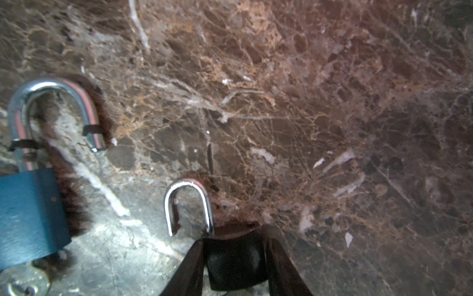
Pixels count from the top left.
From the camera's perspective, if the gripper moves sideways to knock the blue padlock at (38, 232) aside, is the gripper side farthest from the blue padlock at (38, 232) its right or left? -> right
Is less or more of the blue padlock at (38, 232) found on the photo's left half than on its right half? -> more
